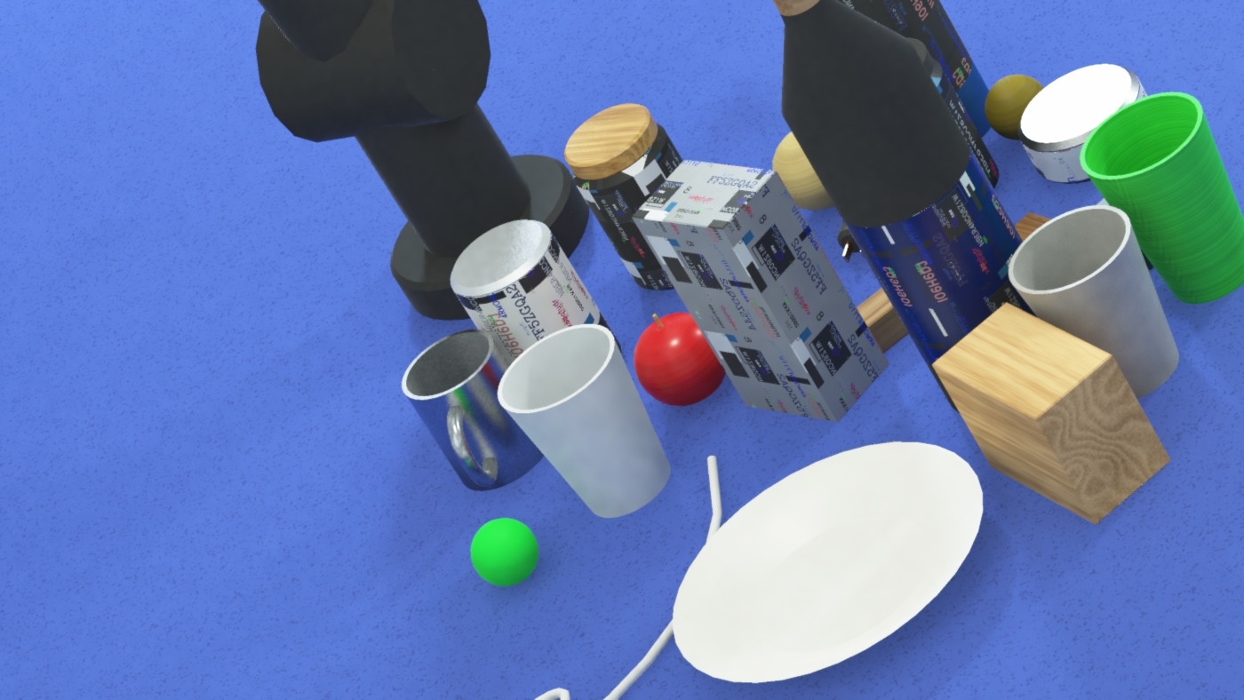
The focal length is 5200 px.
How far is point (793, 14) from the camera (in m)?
3.047
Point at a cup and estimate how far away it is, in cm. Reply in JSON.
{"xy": [1171, 193], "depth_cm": 310.3}
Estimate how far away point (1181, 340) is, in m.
3.141
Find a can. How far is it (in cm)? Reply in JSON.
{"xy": [1073, 117], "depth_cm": 332.6}
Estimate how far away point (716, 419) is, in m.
3.320
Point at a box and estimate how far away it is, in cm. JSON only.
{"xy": [761, 290], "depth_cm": 319.5}
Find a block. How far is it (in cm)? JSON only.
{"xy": [1052, 412], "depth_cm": 299.9}
